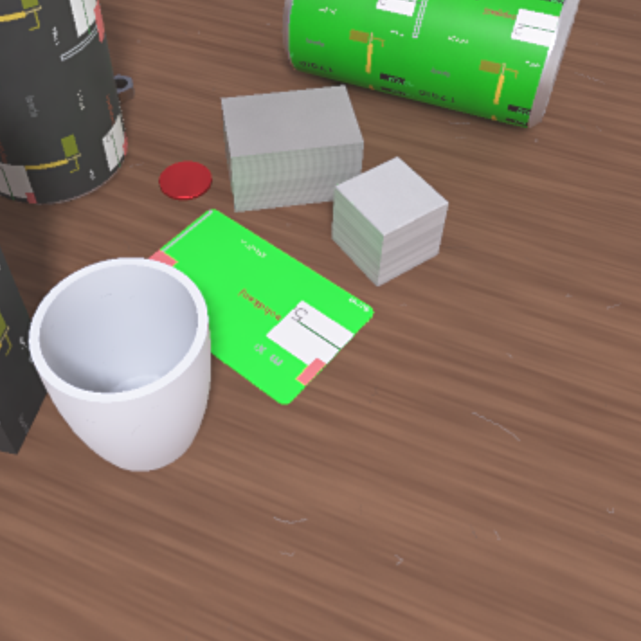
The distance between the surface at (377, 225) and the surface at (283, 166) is 53 millimetres.
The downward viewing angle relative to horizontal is 54 degrees.
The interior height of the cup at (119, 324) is 53 millimetres.
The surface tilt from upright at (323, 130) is 90 degrees.
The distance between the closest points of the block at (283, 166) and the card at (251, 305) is 5 millimetres.
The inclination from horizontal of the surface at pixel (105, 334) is 83 degrees.
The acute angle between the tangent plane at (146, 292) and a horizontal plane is 88 degrees.
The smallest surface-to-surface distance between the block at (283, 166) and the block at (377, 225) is 13 millimetres.
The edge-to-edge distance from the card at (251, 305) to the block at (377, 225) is 10 millimetres.
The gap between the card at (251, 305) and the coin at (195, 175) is 10 millimetres.
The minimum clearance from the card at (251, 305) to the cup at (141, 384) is 16 millimetres.
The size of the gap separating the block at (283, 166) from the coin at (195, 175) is 8 millimetres.
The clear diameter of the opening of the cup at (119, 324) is 46 millimetres.
